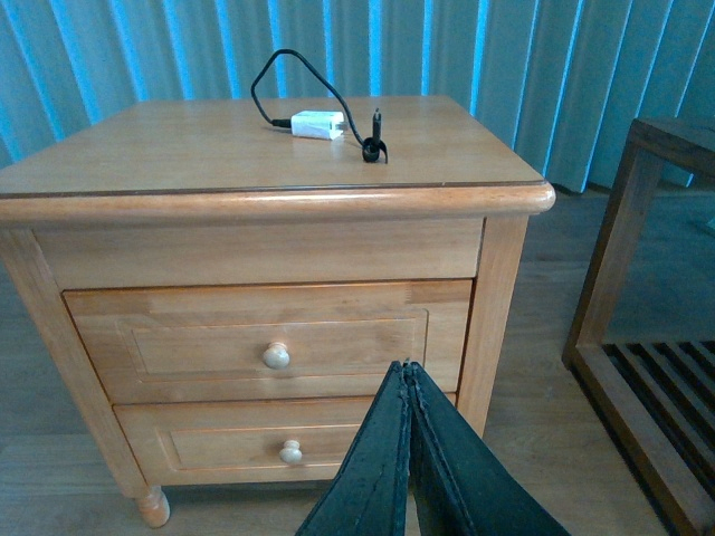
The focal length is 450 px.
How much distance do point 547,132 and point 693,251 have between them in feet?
1.742

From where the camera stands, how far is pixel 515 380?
32.97 inches

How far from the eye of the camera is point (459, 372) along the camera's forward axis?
0.475 m

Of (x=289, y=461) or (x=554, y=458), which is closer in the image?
(x=289, y=461)

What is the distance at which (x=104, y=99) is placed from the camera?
127.7 cm

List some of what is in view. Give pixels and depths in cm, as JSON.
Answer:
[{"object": "dark wooden rack", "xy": [613, 248], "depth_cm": 70.7}]

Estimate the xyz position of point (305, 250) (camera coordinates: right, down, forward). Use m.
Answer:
(-0.046, -0.020, 0.383)

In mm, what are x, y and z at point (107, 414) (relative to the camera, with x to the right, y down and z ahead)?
(-274, 154, 481)

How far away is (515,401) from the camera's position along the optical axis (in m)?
0.794

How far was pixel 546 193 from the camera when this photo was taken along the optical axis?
1.171ft

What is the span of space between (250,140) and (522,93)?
1.105 metres

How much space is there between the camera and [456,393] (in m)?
0.491

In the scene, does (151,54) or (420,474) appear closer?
(420,474)

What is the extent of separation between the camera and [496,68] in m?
1.288

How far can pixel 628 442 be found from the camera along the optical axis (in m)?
0.673

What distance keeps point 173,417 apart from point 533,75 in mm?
1340

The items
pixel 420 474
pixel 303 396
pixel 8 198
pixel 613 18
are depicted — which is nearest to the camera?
pixel 420 474

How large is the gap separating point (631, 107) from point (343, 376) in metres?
1.345
